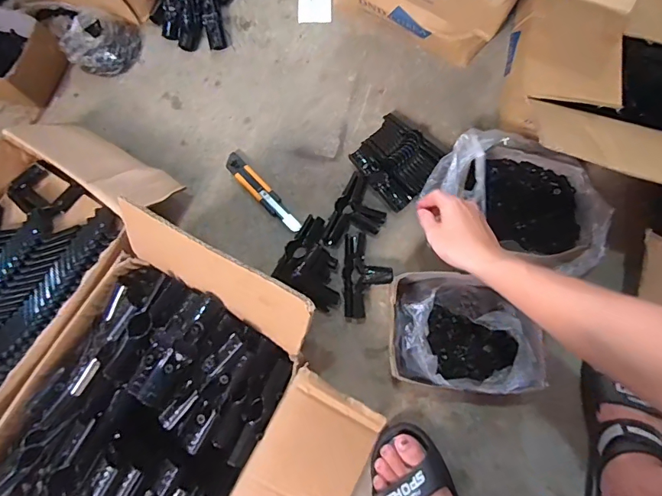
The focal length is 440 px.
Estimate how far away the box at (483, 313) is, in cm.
62.8
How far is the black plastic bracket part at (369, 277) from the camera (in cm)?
71.6
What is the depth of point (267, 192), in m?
0.775
